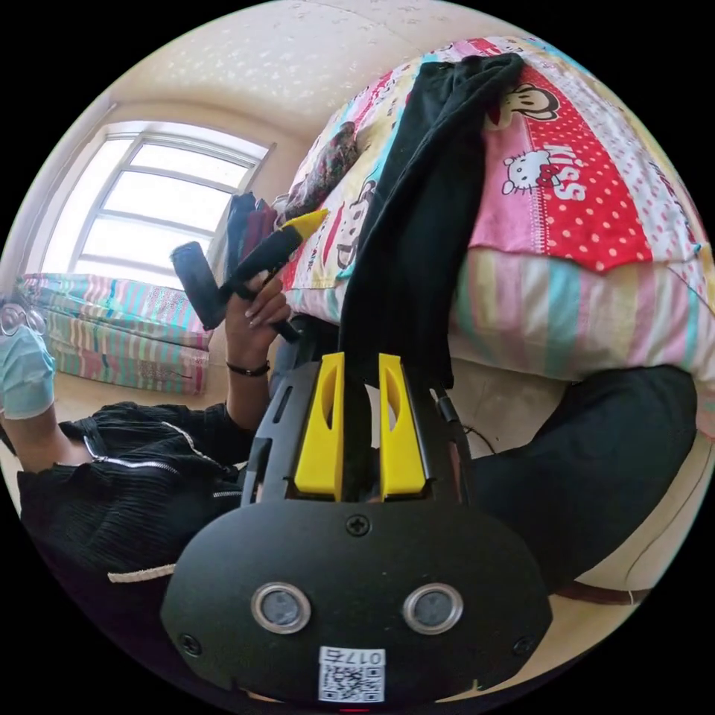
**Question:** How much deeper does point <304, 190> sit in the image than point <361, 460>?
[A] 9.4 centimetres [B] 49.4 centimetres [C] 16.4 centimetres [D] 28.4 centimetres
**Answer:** C

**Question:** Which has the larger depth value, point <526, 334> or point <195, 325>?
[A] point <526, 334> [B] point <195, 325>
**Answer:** B

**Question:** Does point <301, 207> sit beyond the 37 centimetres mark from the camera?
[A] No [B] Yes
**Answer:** B

